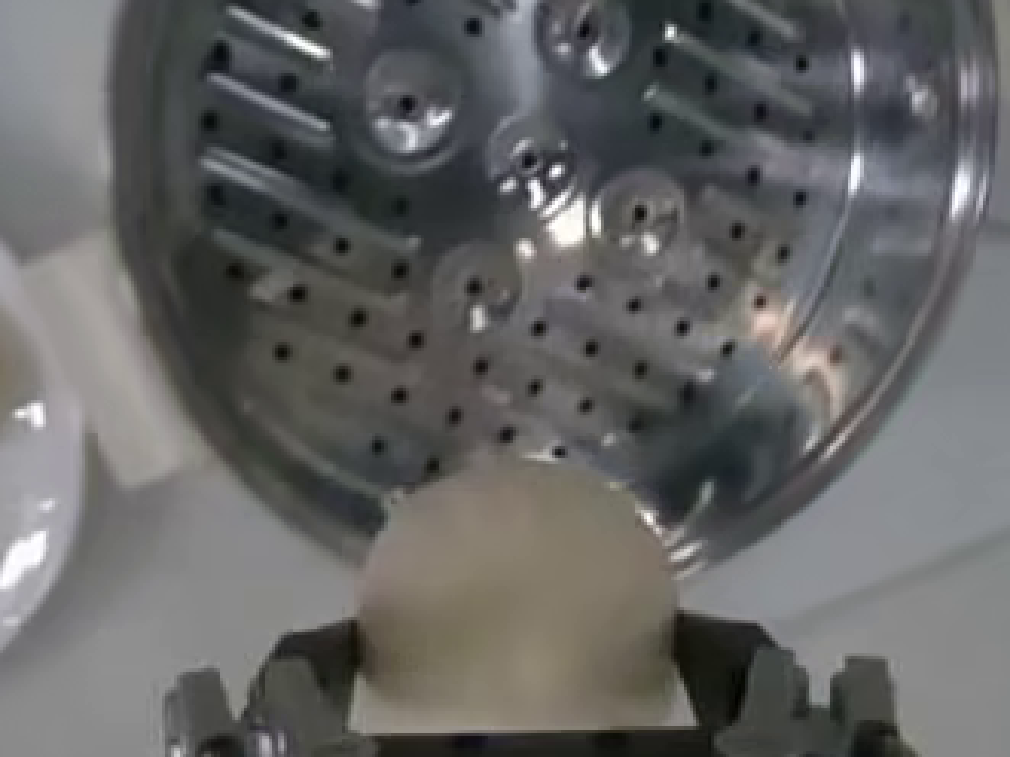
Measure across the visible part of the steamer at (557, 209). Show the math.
True span ≈ 28.9 cm
Opposite edges: (117, 209), (981, 209)
Span in the image = 981 - 117 = 864 px
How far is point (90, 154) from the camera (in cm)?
48.3
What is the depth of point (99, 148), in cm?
48.2
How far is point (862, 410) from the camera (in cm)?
36.4
